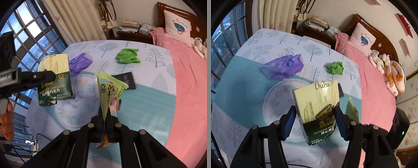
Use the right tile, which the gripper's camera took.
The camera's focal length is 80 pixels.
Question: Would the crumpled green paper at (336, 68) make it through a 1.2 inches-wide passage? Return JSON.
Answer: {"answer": false}

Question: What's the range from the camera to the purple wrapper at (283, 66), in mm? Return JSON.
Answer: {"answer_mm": 205}

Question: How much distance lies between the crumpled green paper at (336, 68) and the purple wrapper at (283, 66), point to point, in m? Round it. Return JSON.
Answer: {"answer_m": 0.21}

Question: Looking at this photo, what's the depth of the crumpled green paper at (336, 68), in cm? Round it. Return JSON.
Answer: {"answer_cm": 31}

